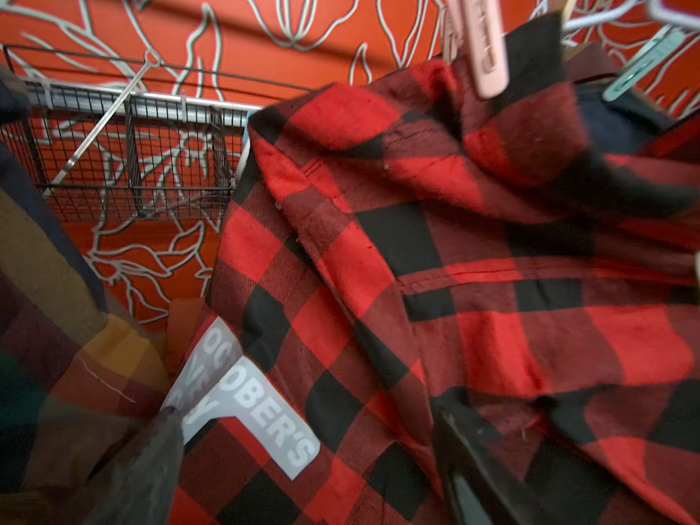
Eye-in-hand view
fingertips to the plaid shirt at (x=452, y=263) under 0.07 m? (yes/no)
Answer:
no
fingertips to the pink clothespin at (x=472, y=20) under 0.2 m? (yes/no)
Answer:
yes
